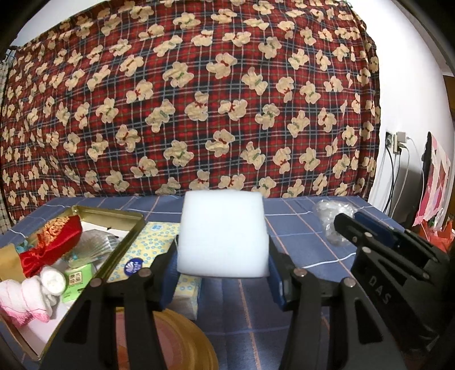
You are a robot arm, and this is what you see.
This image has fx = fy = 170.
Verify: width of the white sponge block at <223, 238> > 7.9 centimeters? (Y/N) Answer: N
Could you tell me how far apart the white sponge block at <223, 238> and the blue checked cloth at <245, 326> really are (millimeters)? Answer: Close to 122 millimeters.
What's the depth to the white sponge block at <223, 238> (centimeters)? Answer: The depth is 9.9 centimeters.
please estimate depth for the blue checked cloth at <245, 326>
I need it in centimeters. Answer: 14.2 centimeters or so.
